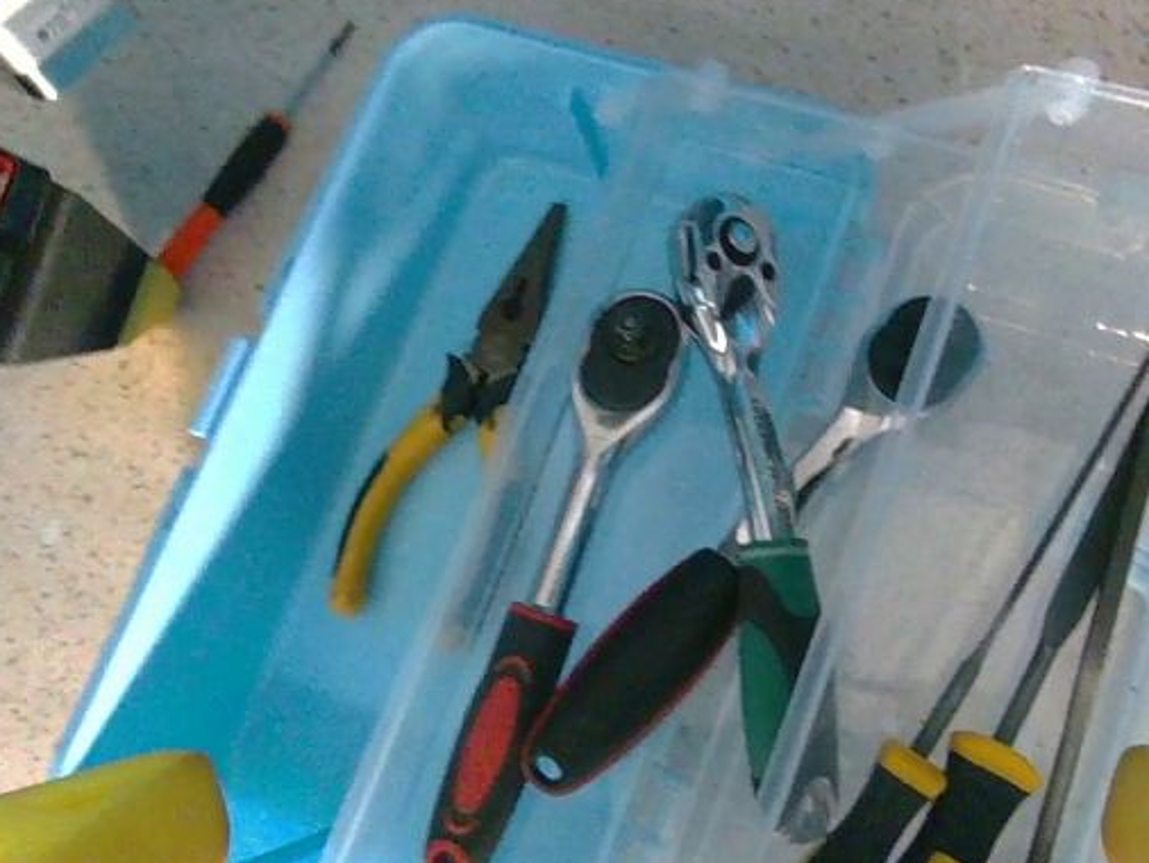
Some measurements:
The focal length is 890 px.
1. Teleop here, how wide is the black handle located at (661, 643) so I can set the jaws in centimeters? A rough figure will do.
about 2 cm
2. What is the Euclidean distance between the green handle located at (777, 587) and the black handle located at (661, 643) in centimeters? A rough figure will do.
about 3 cm
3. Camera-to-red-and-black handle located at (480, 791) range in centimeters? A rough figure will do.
about 20 cm
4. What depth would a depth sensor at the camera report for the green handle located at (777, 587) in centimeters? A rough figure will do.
about 20 cm
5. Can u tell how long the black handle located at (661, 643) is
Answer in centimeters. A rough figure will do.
about 7 cm
